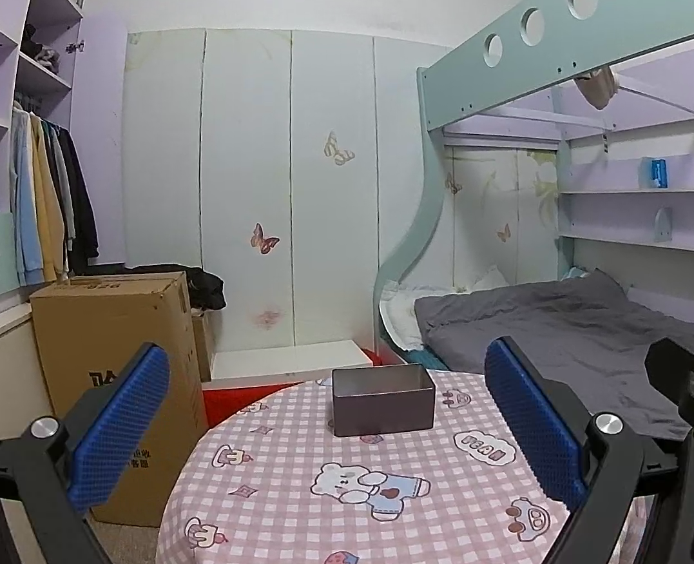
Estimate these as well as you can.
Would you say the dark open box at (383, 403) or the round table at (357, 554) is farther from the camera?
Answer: The dark open box.
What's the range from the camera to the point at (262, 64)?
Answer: 155 cm.
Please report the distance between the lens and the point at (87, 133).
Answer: 132 cm.
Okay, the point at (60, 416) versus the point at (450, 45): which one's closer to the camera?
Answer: The point at (60, 416).
